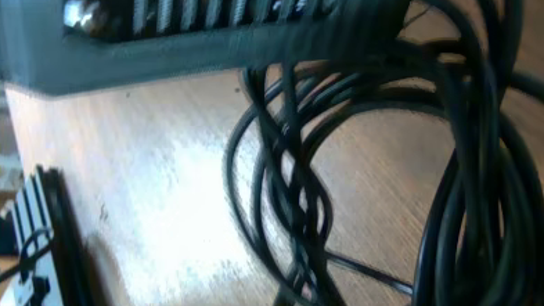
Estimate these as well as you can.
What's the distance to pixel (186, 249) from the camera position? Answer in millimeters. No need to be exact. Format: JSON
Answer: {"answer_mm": 327}
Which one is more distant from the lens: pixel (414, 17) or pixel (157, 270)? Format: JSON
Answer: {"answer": "pixel (157, 270)"}
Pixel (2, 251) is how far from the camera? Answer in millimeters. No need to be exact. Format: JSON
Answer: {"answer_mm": 1545}
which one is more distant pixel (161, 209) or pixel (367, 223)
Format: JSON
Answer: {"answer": "pixel (161, 209)"}
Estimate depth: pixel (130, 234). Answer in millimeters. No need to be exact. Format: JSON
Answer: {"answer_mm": 376}
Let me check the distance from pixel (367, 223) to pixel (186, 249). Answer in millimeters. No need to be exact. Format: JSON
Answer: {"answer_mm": 148}
